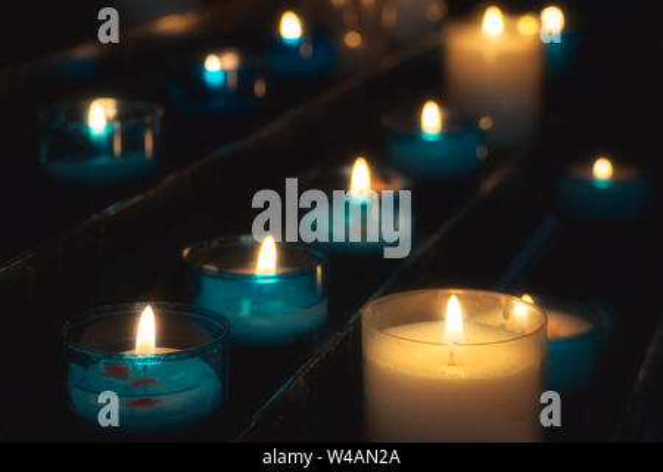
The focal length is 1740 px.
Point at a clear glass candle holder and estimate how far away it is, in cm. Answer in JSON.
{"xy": [453, 366], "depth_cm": 53.2}
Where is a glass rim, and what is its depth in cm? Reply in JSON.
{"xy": [455, 292], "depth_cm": 58.6}
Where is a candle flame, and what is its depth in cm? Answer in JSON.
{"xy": [146, 332], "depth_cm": 53.1}
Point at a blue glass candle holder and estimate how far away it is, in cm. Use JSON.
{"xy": [149, 375], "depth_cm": 51.3}
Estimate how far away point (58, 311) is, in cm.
60.2
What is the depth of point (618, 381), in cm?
68.3
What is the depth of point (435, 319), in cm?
58.8
